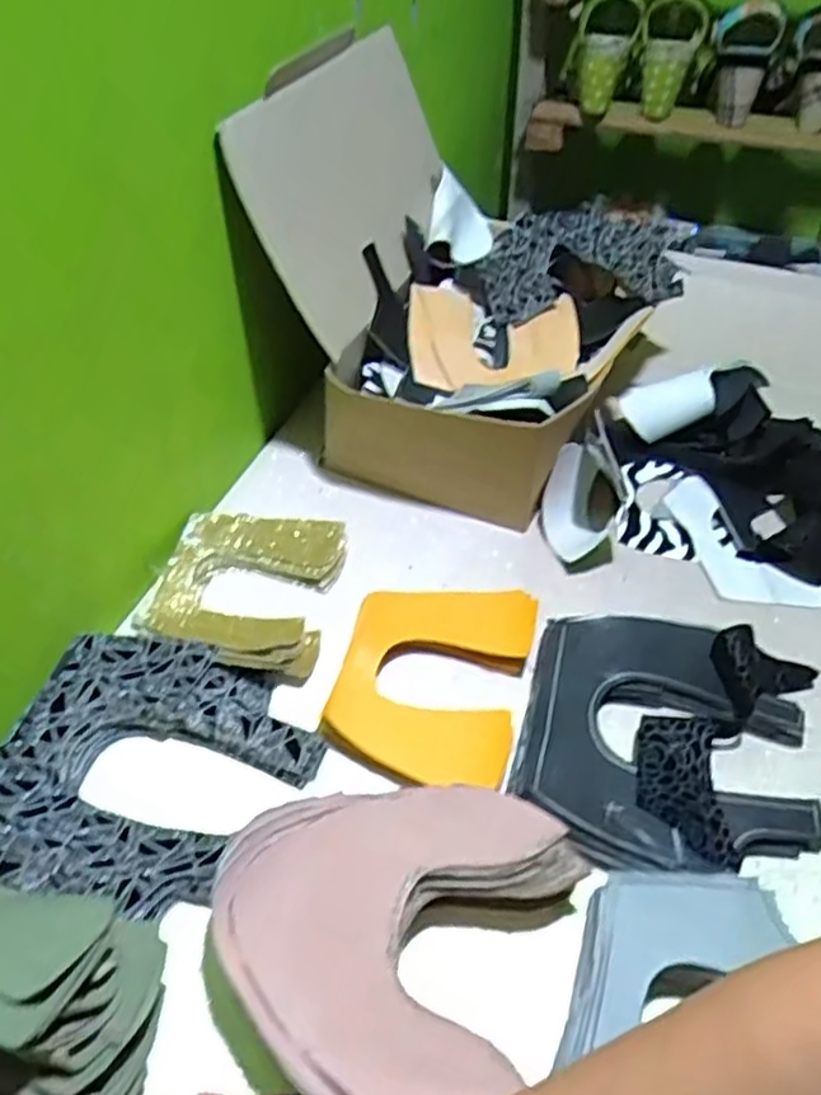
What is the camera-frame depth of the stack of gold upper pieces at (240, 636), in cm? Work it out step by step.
Opposite edges: (134, 619), (312, 671)
Physical span parallel to the image plane ≈ 14.5 cm
Span in the image = √((312 − 134)² + (671 − 619)²) = 185 px
Focal length ≈ 800 px
Depth = focal length × physical span ÷ span in the image = 800 × 14.5 ÷ 185 = 62.7 cm
